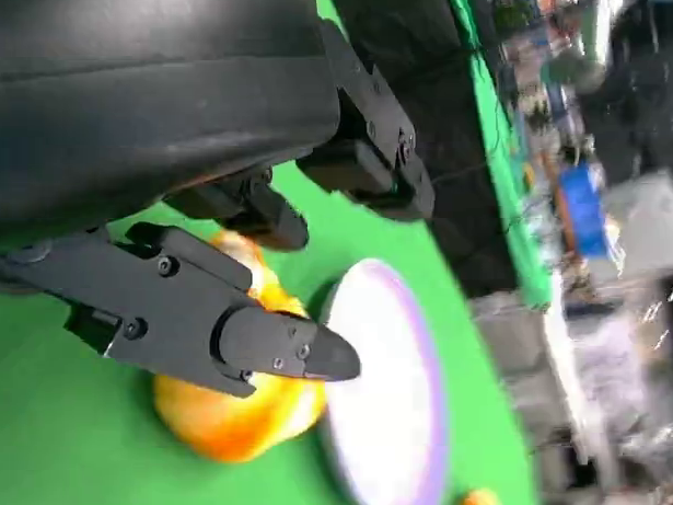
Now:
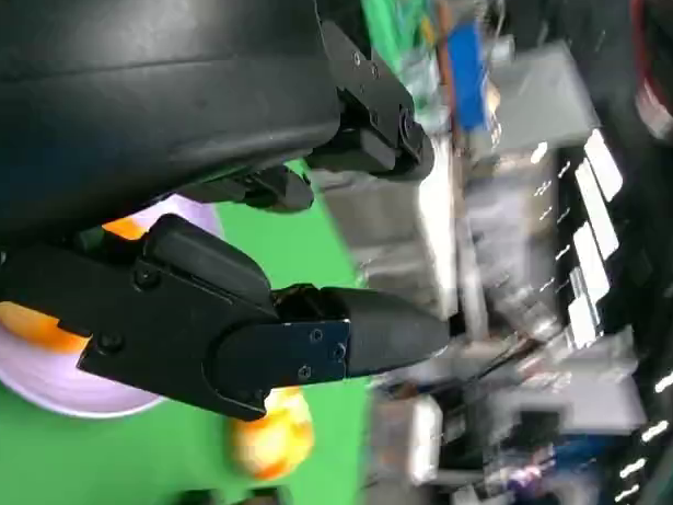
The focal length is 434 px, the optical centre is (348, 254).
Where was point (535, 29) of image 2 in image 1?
[627, 161]
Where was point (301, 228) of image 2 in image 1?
[471, 359]
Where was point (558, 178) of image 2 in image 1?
[669, 301]
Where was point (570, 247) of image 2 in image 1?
out of view
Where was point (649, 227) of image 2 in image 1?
out of view
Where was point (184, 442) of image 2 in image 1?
out of view
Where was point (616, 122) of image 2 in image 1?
out of view
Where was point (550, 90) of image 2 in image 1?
[663, 217]
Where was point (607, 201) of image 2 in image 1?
out of view
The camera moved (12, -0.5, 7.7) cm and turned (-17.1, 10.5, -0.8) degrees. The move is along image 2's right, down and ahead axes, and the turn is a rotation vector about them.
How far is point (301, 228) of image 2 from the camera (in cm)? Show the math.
In image 1: (471, 359)
Lens distortion: small
Corrected for the turn = (471, 359) rotated by (17.1, -10.5, 0.8) degrees = (385, 227)
Parallax in x = 385 - 301 = 84 px
Pixels from centre = 385 - 348 = 37 px
Depth = (focal length × move right - pixels from centre × move ahead) / parallax = (434 × 12 - 37 × 7.7) / 84 = (5208 - 284.9) / 84 = 4923.1 / 84 = 58.6 cm
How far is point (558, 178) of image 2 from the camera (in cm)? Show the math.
In image 1: (669, 301)
Lens distortion: small
Corrected for the turn = (669, 301) rotated by (17.1, -10.5, 0.8) degrees = (562, 175)
Parallax in x = 562 - 558 = 4 px, too small to triangulate
Depth by eye ≈ 516.4 cm
